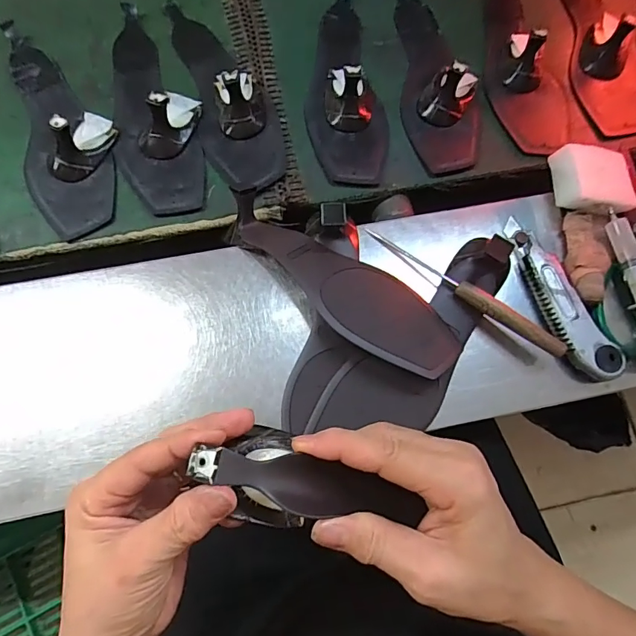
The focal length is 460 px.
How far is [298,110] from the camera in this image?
1.621 feet

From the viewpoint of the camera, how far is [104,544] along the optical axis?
0.223 meters

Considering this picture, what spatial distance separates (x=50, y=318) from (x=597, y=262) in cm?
48.4

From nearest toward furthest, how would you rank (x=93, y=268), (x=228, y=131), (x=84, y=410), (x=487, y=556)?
(x=487, y=556), (x=84, y=410), (x=93, y=268), (x=228, y=131)

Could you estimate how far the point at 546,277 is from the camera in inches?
16.07

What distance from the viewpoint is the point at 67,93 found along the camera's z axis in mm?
488

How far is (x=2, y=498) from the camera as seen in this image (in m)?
0.359

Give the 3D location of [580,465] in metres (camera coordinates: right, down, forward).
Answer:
(0.671, 0.377, 1.170)

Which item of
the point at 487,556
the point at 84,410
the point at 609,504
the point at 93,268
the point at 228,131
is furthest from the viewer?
the point at 609,504

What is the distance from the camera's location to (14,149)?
0.468m

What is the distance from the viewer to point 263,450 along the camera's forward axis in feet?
0.827

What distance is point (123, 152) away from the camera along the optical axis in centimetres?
46.8

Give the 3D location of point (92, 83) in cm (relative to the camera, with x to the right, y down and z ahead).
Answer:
(-24.3, -25.3, 49.4)

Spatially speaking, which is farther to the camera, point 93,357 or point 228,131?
point 228,131

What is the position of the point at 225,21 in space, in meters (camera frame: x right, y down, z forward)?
(-0.107, -0.342, 0.528)

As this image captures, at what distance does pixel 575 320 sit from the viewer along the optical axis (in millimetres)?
398

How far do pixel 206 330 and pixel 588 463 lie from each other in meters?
1.159

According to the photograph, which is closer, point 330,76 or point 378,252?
point 378,252

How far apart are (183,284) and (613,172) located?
0.419 metres

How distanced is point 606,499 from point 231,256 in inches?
48.16

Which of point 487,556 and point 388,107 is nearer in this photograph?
point 487,556

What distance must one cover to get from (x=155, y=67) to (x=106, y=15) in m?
0.093

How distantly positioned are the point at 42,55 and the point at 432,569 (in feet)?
1.999
